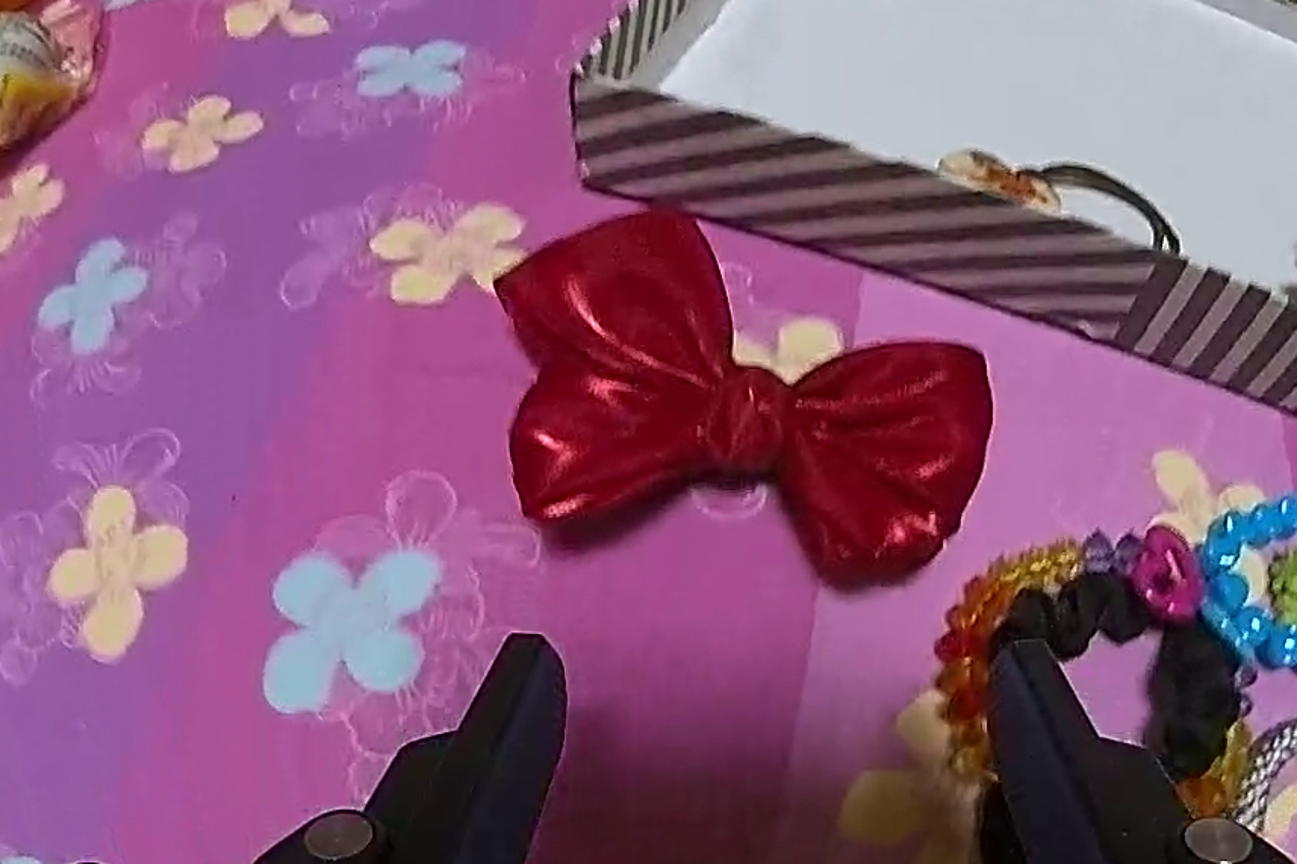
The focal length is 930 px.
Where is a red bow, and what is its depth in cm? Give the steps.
Position in the image: (636, 401)
Opposite edges: (525, 350), (985, 444)
Size in the image = √((985 - 525)² + (444 - 350)²) = 470 px
True size ≈ 10.0 cm
Distance = focal length × true size / size in the image = 930 × 10.0 / 470 = 19.8 cm
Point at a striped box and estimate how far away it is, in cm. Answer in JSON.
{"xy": [737, 170], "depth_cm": 21.8}
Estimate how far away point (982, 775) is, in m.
0.165
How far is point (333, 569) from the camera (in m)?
0.176
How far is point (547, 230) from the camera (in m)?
0.232
